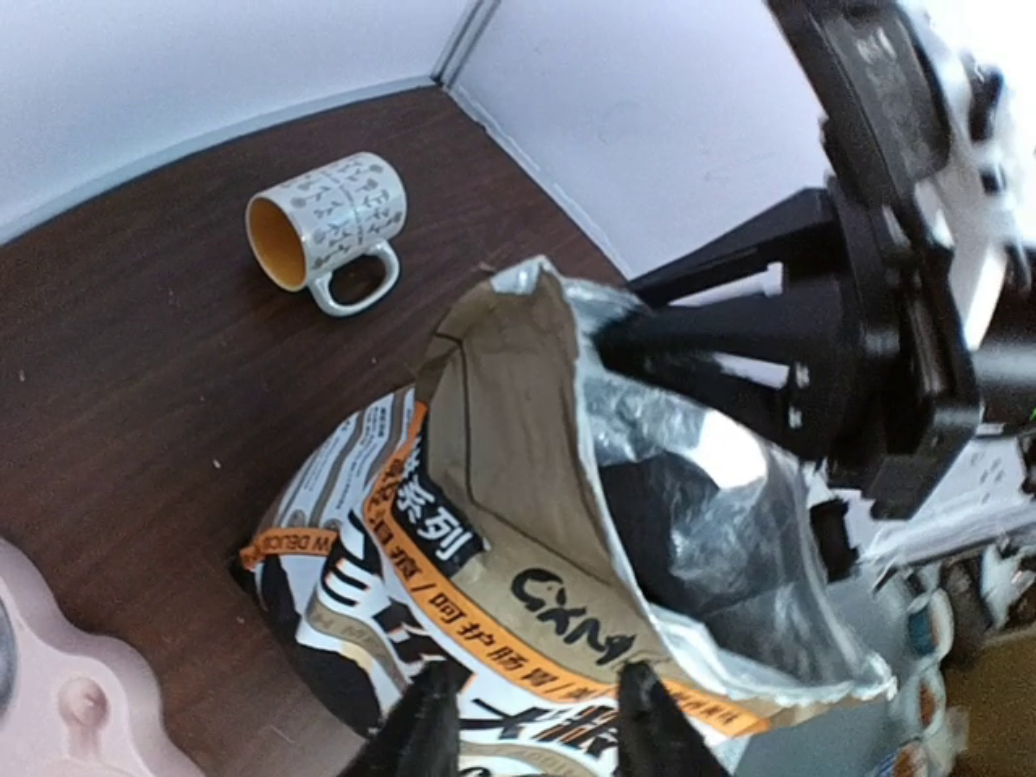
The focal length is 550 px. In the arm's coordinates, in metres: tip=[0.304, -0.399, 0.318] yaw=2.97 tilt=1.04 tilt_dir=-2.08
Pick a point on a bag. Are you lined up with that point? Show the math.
Bag: at (494, 522)
Spot straight below the gripper: (375, 680)
Error right in the picture ≈ 0.001 m
Error up in the picture ≈ 0.041 m
Picture right, in the arm's axes = (cos(yaw), sin(yaw)) = (cos(2.97), sin(2.97)) = (-0.985, 0.171)
Picture up, in the arm's axes = (-sin(yaw), cos(yaw)) = (-0.171, -0.985)
Move = error right × picture right + error up × picture up = 0.001 × (-0.985, 0.171) + 0.041 × (-0.171, -0.985) = (-0.008, -0.040) m
Target = tip + move = (0.304, -0.399) + (-0.008, -0.040) = (0.296, -0.439) m
Distance to move = √((-0.008)² + (-0.040)²) = 0.041 m
Lined up (within 0.02 m)? 0.041 ≥ 0.02, so no
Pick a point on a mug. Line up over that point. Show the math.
Mug: at (335, 214)
Spot straight below the gripper: (375, 680)
Error right in the picture ≈ -0.063 m
Error up in the picture ≈ 0.323 m
Picture right, in the arm's axes = (cos(yaw), sin(yaw)) = (cos(2.97), sin(2.97)) = (-0.985, 0.171)
Picture up, in the arm's axes = (-sin(yaw), cos(yaw)) = (-0.171, -0.985)
Move = error right × picture right + error up × picture up = -0.063 × (-0.985, 0.171) + 0.323 × (-0.171, -0.985) = (0.007, -0.329) m
Target = tip + move = (0.304, -0.399) + (0.007, -0.329) = (0.311, -0.728) m
Distance to move = √(0.007² + (-0.329)²) = 0.329 m
Already lined up (within 0.02 m)? 0.329 ≥ 0.02, so no
